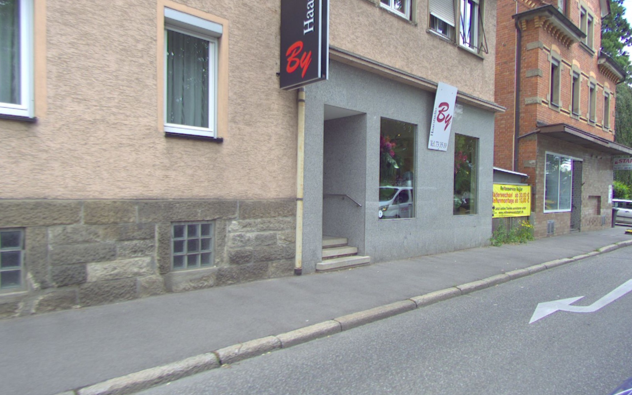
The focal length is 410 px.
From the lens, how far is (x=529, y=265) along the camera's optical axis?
916 centimetres

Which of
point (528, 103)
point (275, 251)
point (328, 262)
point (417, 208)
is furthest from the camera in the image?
point (528, 103)

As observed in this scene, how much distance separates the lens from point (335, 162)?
8848 mm

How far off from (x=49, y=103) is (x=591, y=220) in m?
21.7

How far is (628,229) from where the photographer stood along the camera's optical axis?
792 inches

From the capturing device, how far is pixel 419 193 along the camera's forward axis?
9594mm

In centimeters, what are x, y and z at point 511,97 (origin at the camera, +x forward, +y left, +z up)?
(1548, -708, 350)

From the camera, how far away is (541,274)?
8799 millimetres

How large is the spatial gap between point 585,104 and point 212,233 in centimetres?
1855

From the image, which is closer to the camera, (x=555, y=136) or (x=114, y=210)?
(x=114, y=210)

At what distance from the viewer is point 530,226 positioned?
568 inches

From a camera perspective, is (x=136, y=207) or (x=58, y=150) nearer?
(x=58, y=150)

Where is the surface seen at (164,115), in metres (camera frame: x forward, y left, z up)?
(5.50, 2.09, 1.09)

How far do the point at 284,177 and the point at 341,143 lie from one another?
2.35 meters

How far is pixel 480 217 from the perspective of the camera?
11795 millimetres

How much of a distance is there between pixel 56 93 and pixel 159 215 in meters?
1.80

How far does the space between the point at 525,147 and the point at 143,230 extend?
1406 centimetres

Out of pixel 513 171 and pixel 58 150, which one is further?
pixel 513 171

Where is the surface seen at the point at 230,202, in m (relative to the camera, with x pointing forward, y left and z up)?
(5.99, 1.27, -0.08)

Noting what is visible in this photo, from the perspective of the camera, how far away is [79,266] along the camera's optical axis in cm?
456

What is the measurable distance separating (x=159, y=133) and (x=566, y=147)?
54.0ft

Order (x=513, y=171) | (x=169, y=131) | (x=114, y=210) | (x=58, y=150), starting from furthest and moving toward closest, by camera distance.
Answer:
(x=513, y=171), (x=169, y=131), (x=114, y=210), (x=58, y=150)

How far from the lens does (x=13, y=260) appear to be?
4118 millimetres
